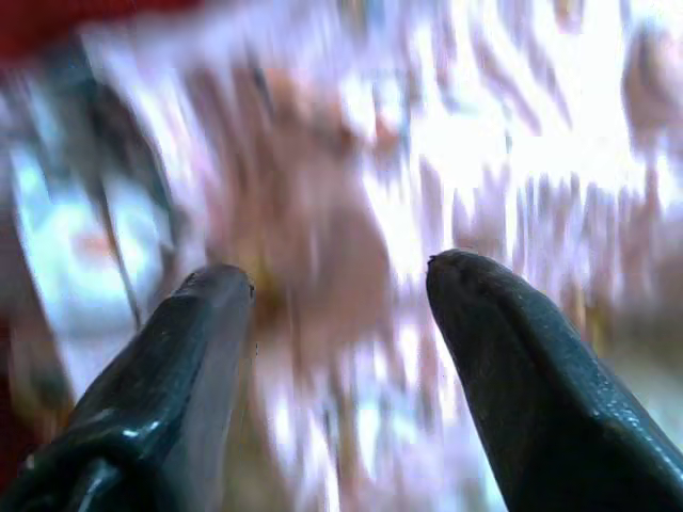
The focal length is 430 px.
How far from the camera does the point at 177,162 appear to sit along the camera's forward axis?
278 mm

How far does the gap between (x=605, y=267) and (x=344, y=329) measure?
0.602 feet

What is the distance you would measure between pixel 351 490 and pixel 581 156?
0.27m

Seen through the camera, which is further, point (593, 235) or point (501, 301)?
point (593, 235)

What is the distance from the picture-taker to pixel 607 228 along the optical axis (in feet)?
0.95

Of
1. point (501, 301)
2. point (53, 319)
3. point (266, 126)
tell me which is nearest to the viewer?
point (501, 301)

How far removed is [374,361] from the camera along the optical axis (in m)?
0.27

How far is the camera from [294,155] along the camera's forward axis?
0.878 feet

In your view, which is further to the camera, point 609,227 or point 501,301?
point 609,227

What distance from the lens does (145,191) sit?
0.876 ft

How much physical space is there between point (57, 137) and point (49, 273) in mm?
83

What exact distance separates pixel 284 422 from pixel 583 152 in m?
0.28

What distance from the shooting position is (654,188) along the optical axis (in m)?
0.28

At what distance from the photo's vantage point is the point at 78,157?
25.7cm

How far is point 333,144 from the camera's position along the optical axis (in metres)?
0.26

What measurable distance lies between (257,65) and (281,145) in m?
0.06

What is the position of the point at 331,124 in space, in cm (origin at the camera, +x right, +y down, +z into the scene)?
(-0.5, -8.0, 26.1)

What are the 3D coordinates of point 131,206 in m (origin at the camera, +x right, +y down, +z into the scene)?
(-0.128, -0.030, 0.261)

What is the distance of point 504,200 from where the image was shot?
290 millimetres

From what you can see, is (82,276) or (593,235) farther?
(593,235)

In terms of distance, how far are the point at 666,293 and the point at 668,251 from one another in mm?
62

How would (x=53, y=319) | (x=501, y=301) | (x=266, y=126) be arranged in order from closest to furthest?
(x=501, y=301) → (x=53, y=319) → (x=266, y=126)

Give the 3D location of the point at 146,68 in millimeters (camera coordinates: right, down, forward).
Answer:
(-122, -117, 266)
